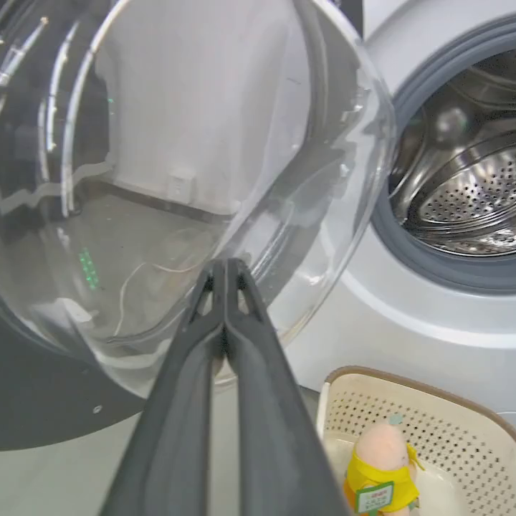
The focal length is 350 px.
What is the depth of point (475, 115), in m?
0.698
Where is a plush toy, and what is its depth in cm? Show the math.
Location: (379, 486)
Edges: (349, 465), (415, 473)
Size in pixels = sqrt((415 - 349)**2 + (473 - 465)**2) = 66 px
Actual size ~ 8.5 cm
Depth = focal length * actual size / size in pixels = 350 * 8.5 / 66 = 45.1 cm
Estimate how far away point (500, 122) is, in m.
0.687
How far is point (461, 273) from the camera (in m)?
0.488
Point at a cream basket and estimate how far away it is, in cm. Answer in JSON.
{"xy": [478, 459], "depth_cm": 52.9}
